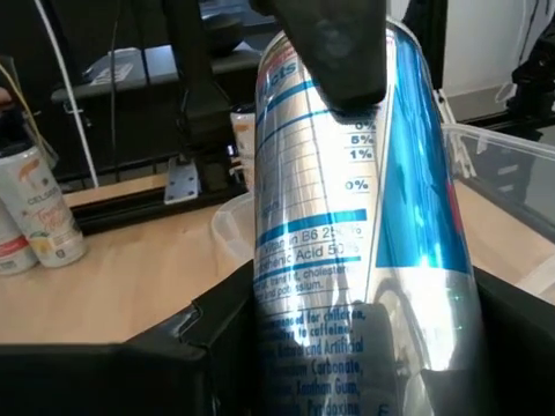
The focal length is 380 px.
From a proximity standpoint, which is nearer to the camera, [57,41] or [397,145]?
[397,145]

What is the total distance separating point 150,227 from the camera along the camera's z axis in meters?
0.57

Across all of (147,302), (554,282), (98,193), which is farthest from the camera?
(98,193)

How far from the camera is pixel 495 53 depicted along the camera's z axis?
272.5 cm

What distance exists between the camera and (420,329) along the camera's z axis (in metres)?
0.07

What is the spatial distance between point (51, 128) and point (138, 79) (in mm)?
1861

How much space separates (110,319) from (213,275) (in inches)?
4.51

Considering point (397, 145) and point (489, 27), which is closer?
point (397, 145)

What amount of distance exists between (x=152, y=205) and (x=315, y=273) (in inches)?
22.07

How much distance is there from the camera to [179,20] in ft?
1.52

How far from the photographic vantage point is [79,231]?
529 mm

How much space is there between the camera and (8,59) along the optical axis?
2296 mm

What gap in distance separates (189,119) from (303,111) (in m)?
0.45

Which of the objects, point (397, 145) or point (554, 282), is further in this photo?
point (554, 282)

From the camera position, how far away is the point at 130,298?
17.10 inches

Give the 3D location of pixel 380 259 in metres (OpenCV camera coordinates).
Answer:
(0.020, 0.010, 0.071)

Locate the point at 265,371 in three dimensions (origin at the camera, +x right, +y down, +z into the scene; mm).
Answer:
(-2, 33, 76)

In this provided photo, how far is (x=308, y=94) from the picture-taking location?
0.09m

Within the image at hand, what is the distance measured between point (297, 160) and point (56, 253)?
0.51m

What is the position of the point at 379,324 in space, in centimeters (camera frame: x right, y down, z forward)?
(1.9, 2.1, 6.7)

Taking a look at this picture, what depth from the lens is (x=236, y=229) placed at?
0.26 meters

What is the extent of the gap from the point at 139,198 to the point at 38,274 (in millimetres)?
178

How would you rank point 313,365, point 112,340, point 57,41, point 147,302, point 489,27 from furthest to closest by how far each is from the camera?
point 489,27, point 57,41, point 147,302, point 112,340, point 313,365
